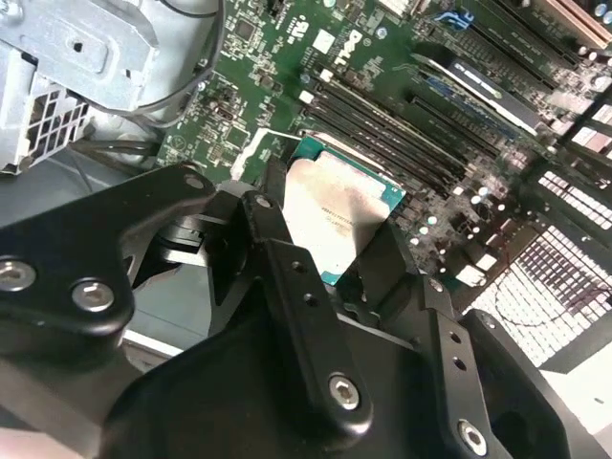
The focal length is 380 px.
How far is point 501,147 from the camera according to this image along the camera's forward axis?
31.9 cm

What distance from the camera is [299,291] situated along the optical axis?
3.12 inches

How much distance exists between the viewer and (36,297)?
5.6 cm

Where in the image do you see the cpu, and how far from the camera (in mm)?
[334, 210], 146 mm

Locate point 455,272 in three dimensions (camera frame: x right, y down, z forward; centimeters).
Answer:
(14.2, 4.2, 35.4)

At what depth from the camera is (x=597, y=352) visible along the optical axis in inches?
8.88

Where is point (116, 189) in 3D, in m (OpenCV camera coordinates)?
(-0.043, -0.009, 0.087)

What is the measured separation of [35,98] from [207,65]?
10.9 centimetres

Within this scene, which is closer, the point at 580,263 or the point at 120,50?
the point at 120,50

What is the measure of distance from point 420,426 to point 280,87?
269 millimetres

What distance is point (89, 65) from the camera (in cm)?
20.7

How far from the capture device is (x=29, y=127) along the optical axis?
23.2 cm

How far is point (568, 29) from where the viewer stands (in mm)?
271

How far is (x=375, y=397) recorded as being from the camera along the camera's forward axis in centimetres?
7.3

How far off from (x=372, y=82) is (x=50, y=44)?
8.29 inches

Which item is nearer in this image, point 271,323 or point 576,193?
point 271,323

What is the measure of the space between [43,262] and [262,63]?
25.8cm

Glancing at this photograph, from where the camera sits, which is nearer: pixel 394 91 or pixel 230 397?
pixel 230 397
